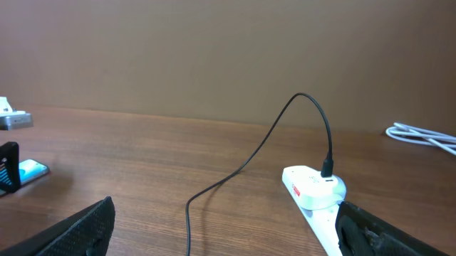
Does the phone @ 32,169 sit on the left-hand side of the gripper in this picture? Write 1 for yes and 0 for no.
1
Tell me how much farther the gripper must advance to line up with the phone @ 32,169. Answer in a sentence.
Along where the gripper points, the separation between its tips and the phone @ 32,169 is 10.0 inches.
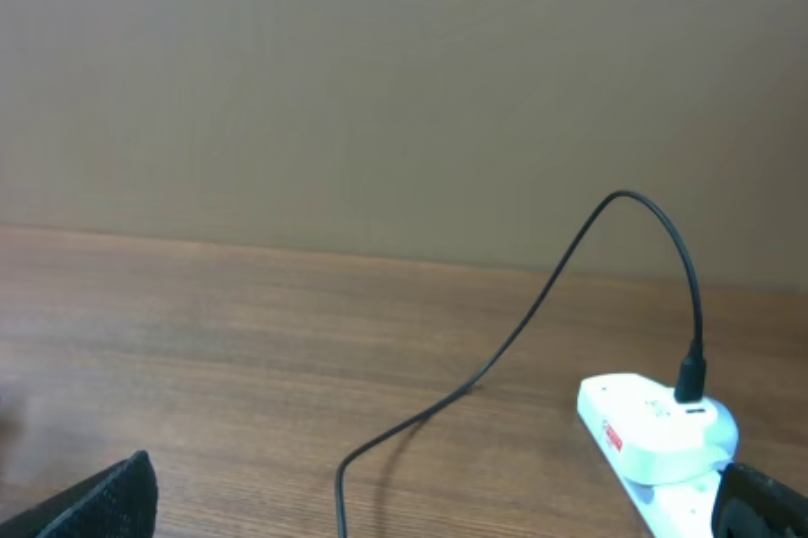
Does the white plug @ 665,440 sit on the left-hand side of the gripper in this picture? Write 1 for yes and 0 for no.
0
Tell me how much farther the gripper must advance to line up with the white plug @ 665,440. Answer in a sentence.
Along where the gripper points, the separation between its tips and the white plug @ 665,440 is 6.7 inches.
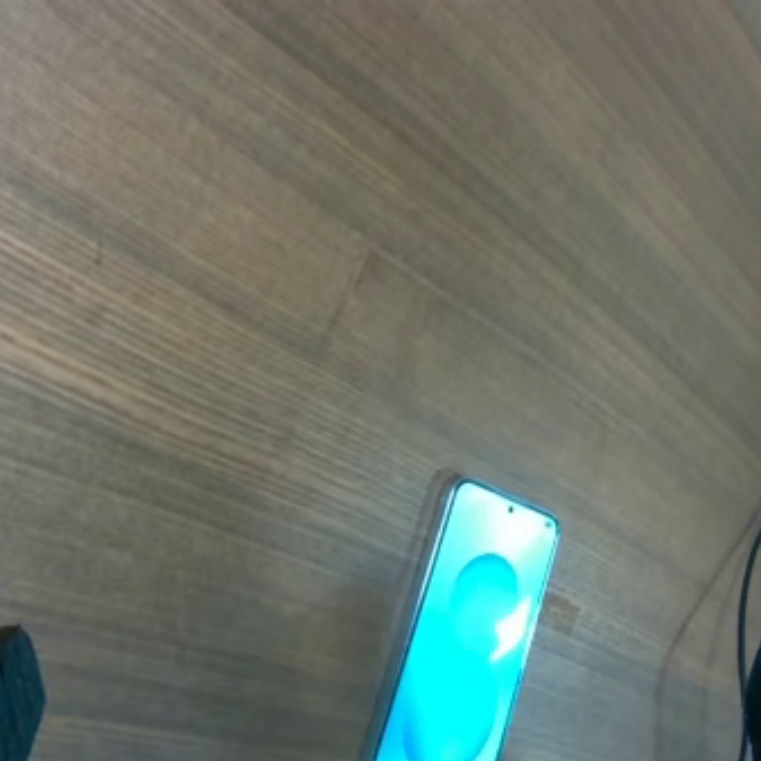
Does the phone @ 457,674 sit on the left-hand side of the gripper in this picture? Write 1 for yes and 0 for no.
0
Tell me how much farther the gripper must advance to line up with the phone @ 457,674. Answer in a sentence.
Along where the gripper points, the separation between its tips and the phone @ 457,674 is 6.1 inches.
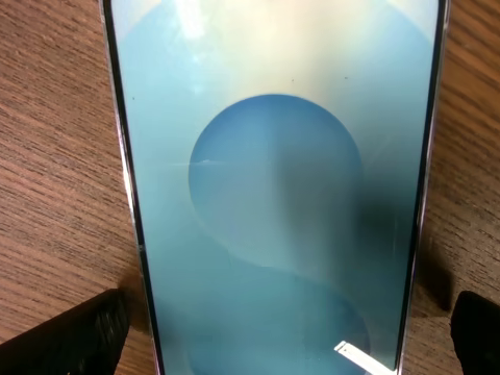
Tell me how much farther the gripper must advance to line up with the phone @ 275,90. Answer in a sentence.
Along where the gripper points, the separation between its tips and the phone @ 275,90 is 0.4 inches.
